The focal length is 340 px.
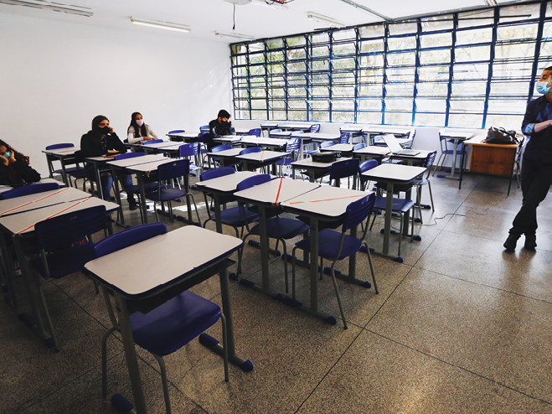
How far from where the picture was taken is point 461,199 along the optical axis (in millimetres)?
5294

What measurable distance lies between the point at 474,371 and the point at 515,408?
0.26 meters

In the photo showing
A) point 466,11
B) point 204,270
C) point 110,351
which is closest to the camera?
point 204,270

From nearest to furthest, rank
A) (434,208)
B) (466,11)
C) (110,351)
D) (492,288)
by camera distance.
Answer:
(110,351), (492,288), (434,208), (466,11)

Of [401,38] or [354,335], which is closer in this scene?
[354,335]

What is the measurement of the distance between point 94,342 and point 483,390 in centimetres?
240

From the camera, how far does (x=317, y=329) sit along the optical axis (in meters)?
2.36

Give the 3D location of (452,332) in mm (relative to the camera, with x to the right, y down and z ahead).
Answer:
(1199, 848, 2266)

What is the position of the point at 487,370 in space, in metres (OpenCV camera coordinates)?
(1.23, 0.95, 1.94)

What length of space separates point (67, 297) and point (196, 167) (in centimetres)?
373

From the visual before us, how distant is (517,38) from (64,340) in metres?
8.46

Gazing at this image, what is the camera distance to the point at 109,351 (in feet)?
7.26

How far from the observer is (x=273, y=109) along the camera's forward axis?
1070 centimetres

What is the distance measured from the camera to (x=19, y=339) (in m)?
2.41

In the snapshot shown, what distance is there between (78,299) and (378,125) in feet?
24.9

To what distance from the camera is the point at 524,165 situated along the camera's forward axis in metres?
3.32

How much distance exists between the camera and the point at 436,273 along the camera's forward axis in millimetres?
3029

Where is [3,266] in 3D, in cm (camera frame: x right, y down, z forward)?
(-237, 52, 308)

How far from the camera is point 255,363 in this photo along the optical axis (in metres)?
2.08

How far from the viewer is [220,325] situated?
2.45 meters

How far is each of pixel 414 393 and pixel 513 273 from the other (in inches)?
73.2

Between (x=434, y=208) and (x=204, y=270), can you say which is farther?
(x=434, y=208)

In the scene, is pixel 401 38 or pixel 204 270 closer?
pixel 204 270
